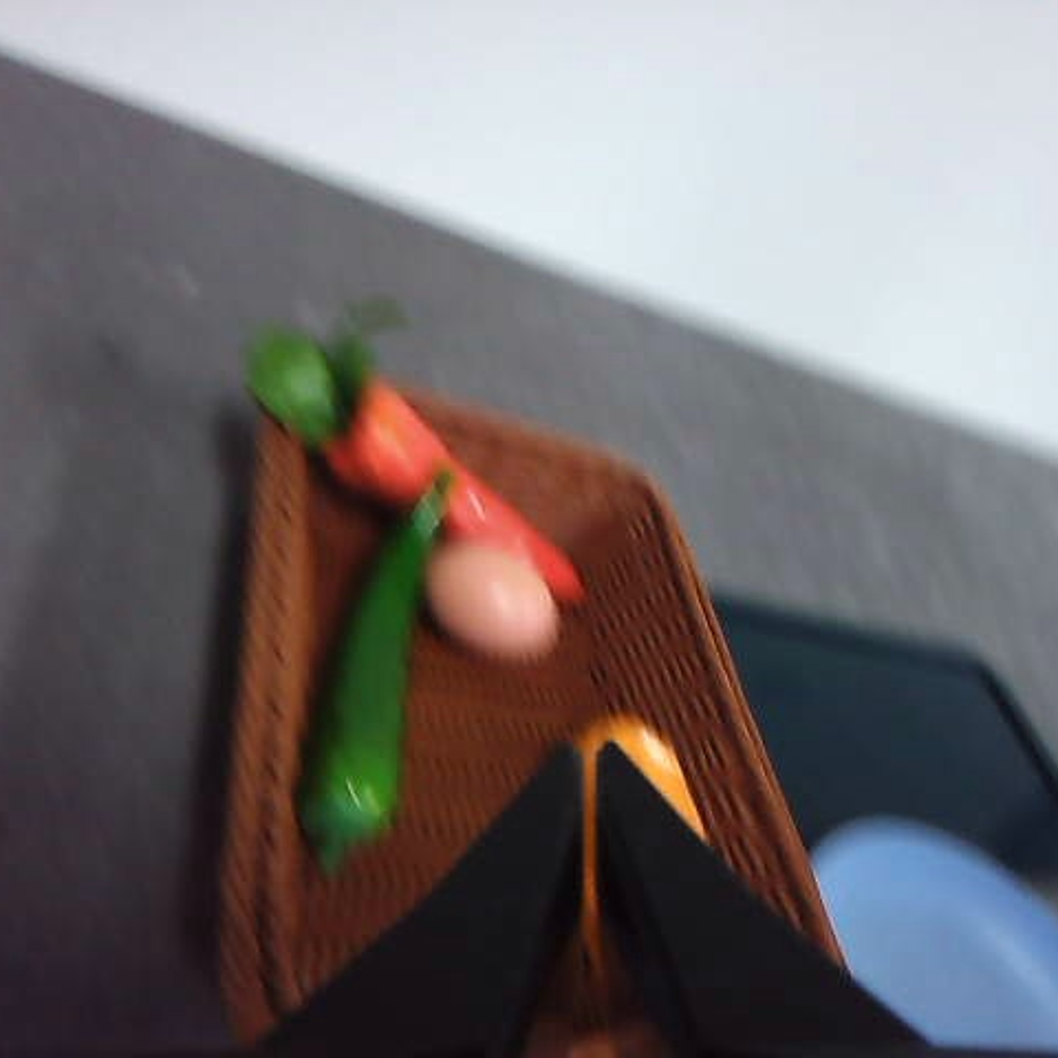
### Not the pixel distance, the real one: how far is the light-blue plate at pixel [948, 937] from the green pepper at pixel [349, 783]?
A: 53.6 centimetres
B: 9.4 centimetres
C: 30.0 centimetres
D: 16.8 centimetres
C

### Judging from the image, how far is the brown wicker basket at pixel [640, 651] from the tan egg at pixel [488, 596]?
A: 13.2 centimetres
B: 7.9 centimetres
B

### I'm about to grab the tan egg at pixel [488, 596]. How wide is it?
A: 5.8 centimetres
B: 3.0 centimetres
A

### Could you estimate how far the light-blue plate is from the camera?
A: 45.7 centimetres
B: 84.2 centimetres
A

